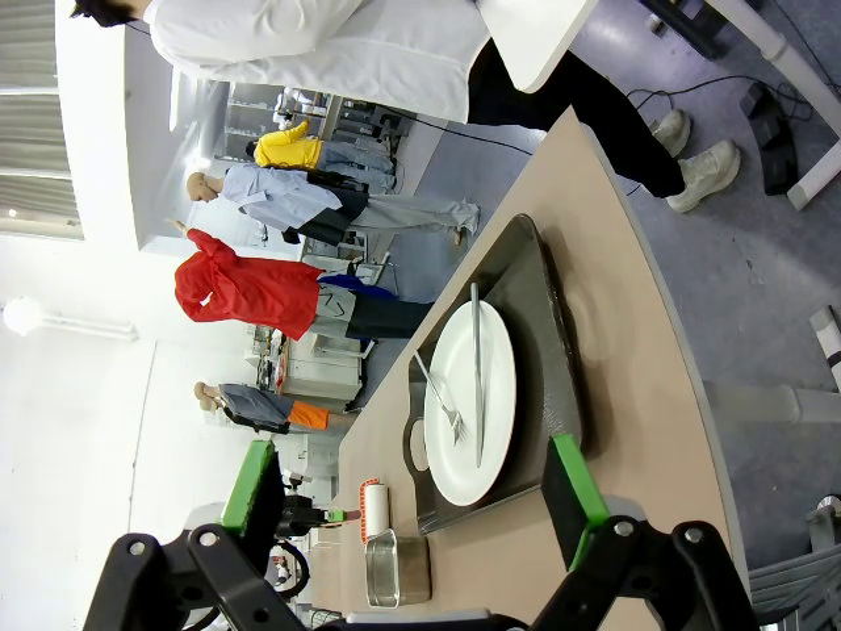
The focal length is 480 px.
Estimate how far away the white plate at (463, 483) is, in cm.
60.6
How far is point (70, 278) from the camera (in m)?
4.42
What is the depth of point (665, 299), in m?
0.34
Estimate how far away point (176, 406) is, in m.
5.00
